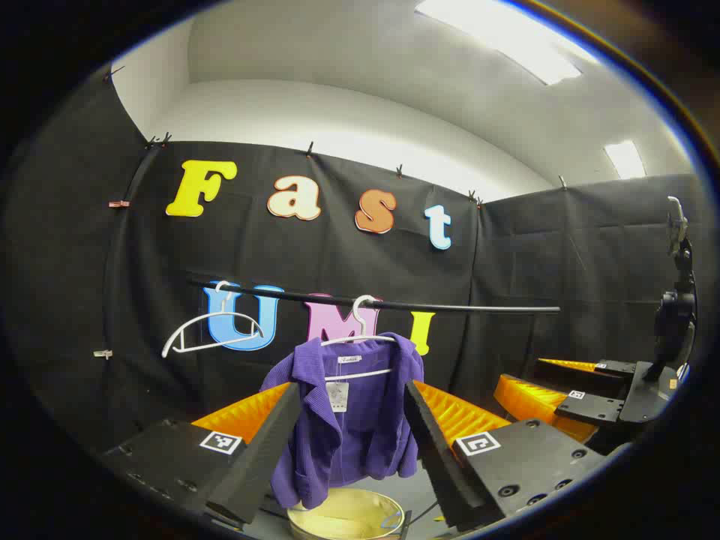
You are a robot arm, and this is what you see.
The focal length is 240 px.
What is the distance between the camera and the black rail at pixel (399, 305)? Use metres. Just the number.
0.453

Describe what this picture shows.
A fisheye view shows gripper fingers in front of a garment hanging from a rail, with another empty hanger beside it and colourful letters on a dark curtain behind.

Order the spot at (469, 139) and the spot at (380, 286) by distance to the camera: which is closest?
spot at (380, 286)

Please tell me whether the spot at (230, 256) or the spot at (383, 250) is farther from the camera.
spot at (383, 250)

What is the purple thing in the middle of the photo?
It is a purple jacket on a hanger.

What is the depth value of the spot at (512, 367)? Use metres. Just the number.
0.889

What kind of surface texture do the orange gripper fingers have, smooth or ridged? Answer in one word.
Ridged

